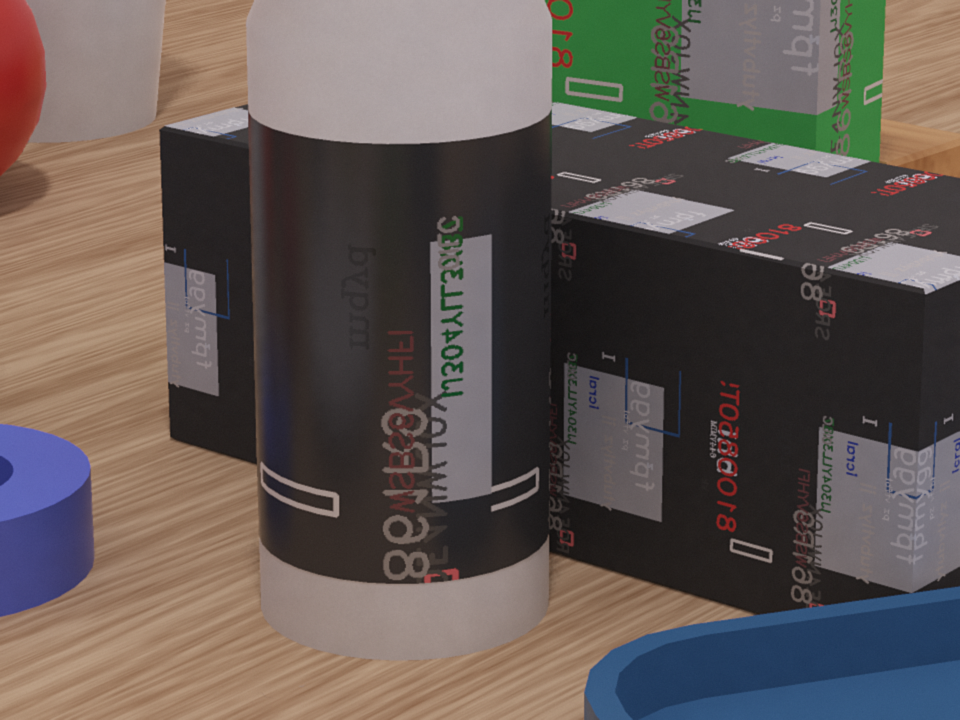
What's the range from the camera to the surface at (449,0)?
Answer:
About 53.0 cm
At what distance from the camera does the surface at (666,242) appear?
Answer:
About 57.4 cm
how far apart the surface at (175,23) and the surface at (449,0)
Answer:
About 57.1 cm
